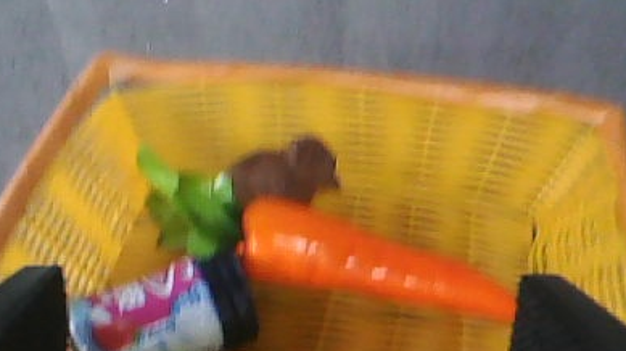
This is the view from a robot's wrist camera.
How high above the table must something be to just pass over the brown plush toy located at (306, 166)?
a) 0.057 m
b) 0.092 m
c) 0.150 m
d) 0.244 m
a) 0.057 m
